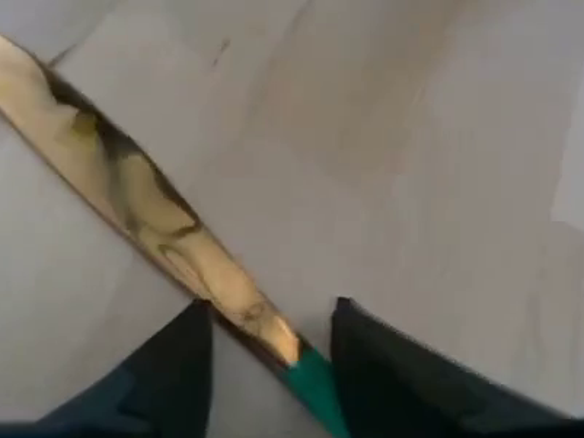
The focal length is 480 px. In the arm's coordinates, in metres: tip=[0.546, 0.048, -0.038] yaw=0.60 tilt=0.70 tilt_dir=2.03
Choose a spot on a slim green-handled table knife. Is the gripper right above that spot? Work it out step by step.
Slim green-handled table knife: pixel (102, 163)
Spot straight below the gripper: (267, 332)
Error right in the picture ≈ -0.039 m
Error up in the picture ≈ 0.035 m
Picture right, in the arm's axes = (cos(yaw), sin(yaw)) = (cos(0.60), sin(0.60)) = (0.825, 0.565)
Picture up, in the arm's axes = (-sin(yaw), cos(yaw)) = (-0.565, 0.825)
Move = error right × picture right + error up × picture up = -0.039 × (0.825, 0.565) + 0.035 × (-0.565, 0.825) = (-0.052, 0.007) m
Target = tip + move = (0.546, 0.048) + (-0.052, 0.007) = (0.494, 0.055) m
Length of the move = √((-0.052)² + 0.007²) = 0.052 m
Lined up (within 0.02 m)? 0.052 ≥ 0.02, so no
